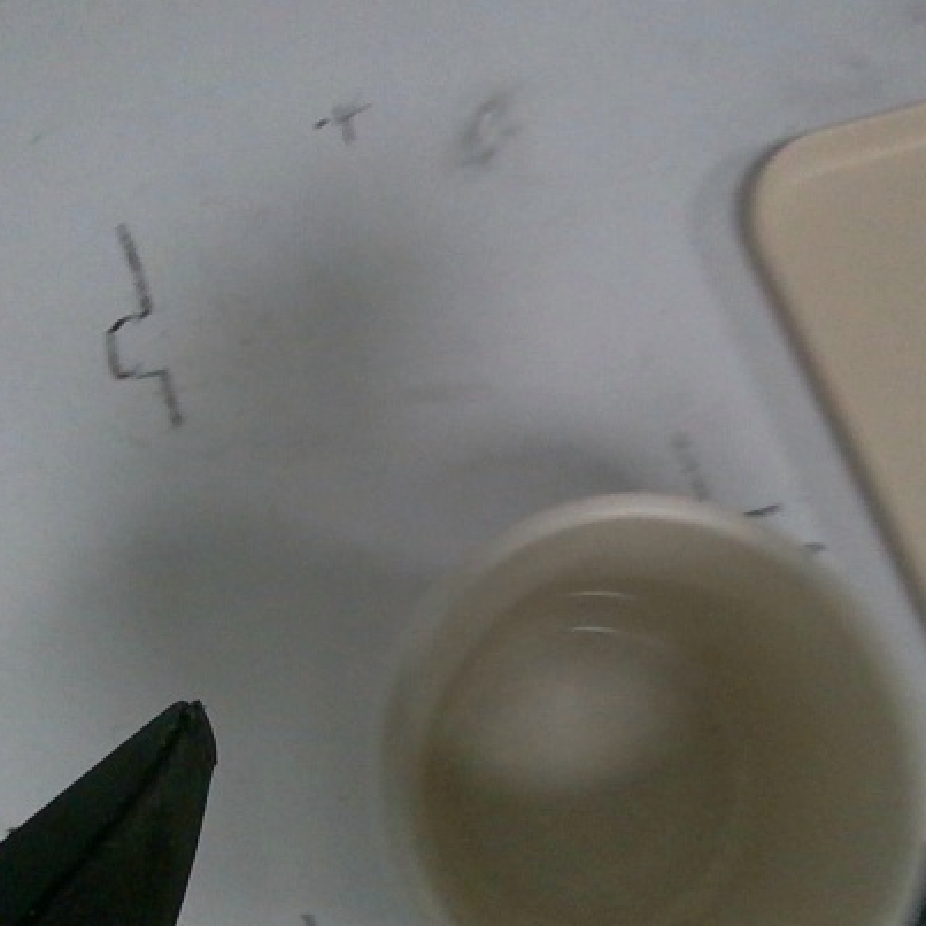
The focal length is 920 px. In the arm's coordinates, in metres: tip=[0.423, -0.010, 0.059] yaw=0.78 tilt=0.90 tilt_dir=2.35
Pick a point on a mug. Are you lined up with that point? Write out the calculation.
Mug: at (653, 761)
Where the gripper would land if lowered straight down: (505, 802)
Gap right in the picture ≈ 0.038 m
Gap up in the picture ≈ 0.010 m
Picture right, in the arm's axes = (cos(yaw), sin(yaw)) = (cos(0.78), sin(0.78)) = (0.711, 0.703)
Picture up, in the arm's axes = (-sin(yaw), cos(yaw)) = (-0.703, 0.711)
Move = gap right × picture right + gap up × picture up = 0.038 × (0.711, 0.703) + 0.010 × (-0.703, 0.711) = (0.020, 0.034) m
Target = tip + move = (0.423, -0.010) + (0.020, 0.034) = (0.443, 0.024) m
Distance to move = √(0.020² + 0.034²) = 0.039 m
Lined up (within 0.02 m)? 0.039 ≥ 0.02, so no
